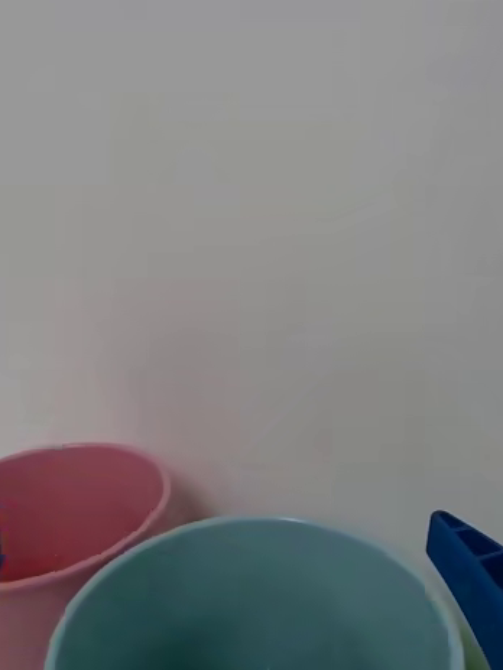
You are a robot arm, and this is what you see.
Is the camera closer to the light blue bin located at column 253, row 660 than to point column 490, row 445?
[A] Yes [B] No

[B]

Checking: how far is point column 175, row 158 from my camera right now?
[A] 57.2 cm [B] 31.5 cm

[B]

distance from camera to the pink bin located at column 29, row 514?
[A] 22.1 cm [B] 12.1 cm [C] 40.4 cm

[C]

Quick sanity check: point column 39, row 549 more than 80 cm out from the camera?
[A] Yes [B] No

[B]

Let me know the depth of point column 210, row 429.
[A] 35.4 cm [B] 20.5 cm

[A]

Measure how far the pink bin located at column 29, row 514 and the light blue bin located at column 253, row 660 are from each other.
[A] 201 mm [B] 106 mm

[A]

